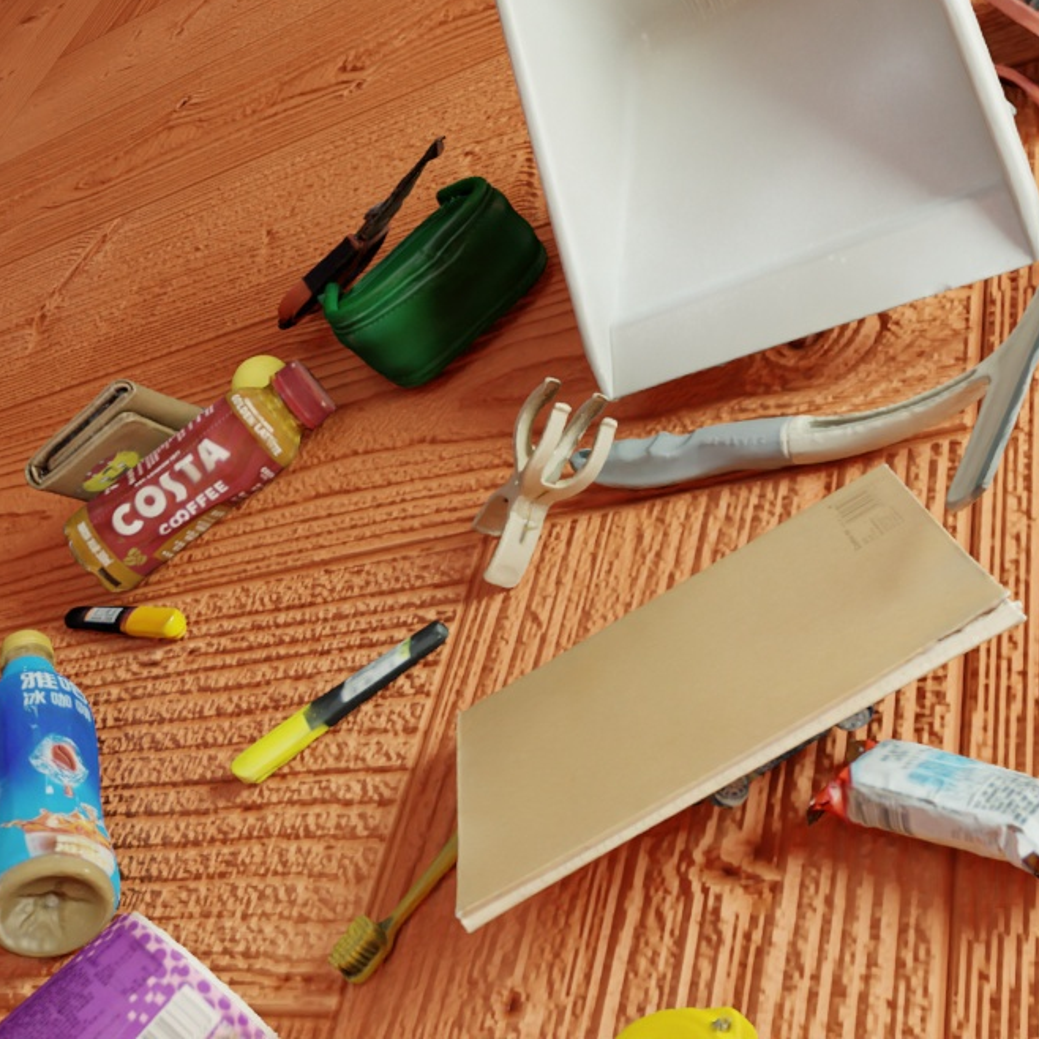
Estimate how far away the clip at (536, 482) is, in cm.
68.2
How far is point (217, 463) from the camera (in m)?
0.847
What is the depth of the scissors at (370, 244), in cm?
89.3
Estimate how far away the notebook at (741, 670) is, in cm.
54.0
